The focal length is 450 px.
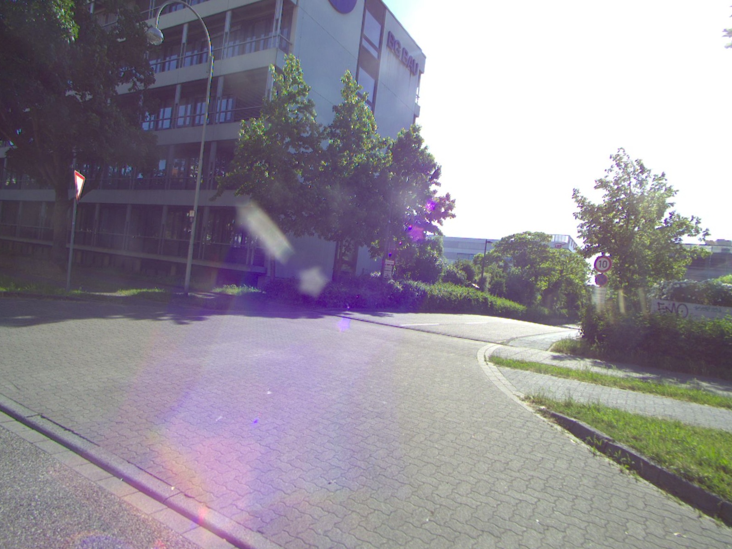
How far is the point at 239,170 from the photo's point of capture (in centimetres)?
1672

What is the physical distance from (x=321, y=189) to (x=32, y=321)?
35.9 feet

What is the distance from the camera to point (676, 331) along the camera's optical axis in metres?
10.3

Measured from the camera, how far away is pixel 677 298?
14529 millimetres

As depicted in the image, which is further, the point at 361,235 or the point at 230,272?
the point at 230,272

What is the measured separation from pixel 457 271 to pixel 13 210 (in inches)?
1536

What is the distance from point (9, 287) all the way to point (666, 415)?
48.9ft

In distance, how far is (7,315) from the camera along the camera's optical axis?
328 inches

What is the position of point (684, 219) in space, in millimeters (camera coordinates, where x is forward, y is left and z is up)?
(17945, -12582, 2083)

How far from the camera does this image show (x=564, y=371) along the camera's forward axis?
26.4ft

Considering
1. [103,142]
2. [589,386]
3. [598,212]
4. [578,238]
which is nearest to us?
[589,386]

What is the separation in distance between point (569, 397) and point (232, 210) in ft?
75.4

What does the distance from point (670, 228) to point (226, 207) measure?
813 inches

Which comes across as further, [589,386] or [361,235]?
[361,235]

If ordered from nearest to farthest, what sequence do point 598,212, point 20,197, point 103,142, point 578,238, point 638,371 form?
point 638,371, point 103,142, point 598,212, point 578,238, point 20,197

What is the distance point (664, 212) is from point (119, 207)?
32.5 m

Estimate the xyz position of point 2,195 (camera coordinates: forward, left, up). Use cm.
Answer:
(3881, 3117, 654)

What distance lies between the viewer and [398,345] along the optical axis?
31.8ft

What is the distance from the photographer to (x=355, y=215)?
18611 millimetres

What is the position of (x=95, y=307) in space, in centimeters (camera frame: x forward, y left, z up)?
(1020, 612, -72)

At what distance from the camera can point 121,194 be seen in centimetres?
2968

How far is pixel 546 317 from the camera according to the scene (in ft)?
177
